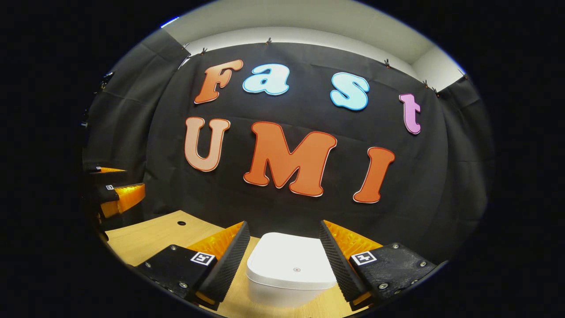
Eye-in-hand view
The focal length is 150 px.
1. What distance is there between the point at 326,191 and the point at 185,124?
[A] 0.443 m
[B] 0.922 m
B
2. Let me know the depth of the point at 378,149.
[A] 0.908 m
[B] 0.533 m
B
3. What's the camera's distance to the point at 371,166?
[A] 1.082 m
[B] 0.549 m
B
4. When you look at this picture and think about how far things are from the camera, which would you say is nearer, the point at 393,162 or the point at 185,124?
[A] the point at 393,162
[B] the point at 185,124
A
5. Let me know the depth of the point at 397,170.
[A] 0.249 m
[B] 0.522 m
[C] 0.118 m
B
